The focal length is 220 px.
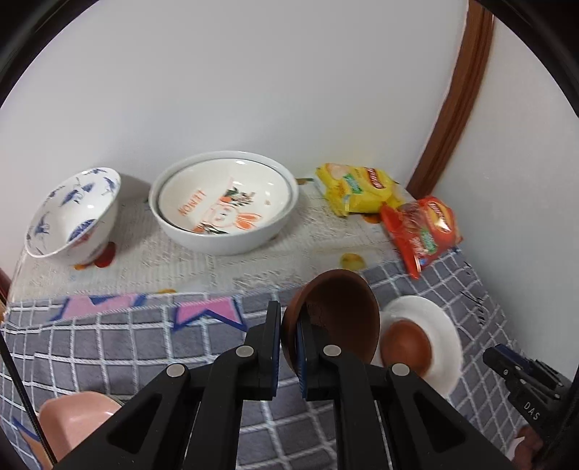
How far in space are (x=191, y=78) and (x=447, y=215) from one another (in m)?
0.485

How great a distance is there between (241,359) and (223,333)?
0.156 meters

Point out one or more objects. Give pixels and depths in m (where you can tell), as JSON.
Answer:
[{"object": "small brown bowl", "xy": [340, 318], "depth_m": 0.141}, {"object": "large white bunny bowl", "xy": [224, 206], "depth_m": 0.322}, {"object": "blue-patterned bowl", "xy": [72, 213]}, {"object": "plate", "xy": [443, 325], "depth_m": 0.201}]

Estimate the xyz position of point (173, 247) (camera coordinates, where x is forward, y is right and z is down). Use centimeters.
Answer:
(27.6, -15.3, -0.5)

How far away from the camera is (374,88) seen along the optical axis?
0.322 metres

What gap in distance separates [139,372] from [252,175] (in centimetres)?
31.5

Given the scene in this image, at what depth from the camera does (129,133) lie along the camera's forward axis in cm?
24.5

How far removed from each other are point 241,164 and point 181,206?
0.388 ft

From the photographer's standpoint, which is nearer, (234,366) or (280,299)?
(234,366)

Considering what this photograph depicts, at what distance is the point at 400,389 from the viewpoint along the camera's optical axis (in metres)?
0.055

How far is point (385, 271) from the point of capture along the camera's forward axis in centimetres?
29.8

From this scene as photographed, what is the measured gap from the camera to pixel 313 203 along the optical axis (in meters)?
0.383

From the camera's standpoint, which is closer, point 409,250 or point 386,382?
point 386,382

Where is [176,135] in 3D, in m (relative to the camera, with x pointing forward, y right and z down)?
(0.285, -0.171, -0.183)

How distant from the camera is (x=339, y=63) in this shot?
10.69 inches

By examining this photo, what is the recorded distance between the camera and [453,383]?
0.149 meters

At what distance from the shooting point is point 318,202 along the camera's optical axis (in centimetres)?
38.8

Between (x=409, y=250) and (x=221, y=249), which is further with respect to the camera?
(x=409, y=250)
